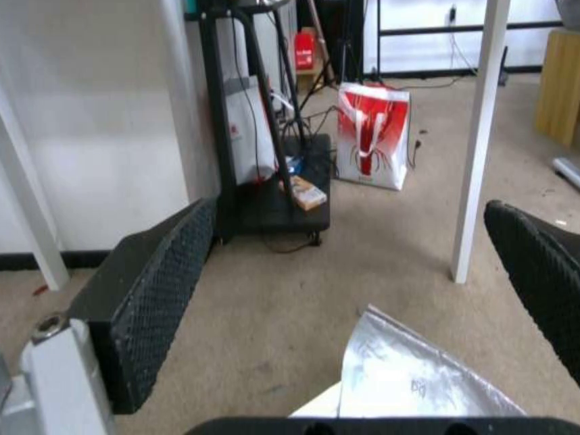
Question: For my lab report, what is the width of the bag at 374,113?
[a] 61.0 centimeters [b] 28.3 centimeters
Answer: [b]

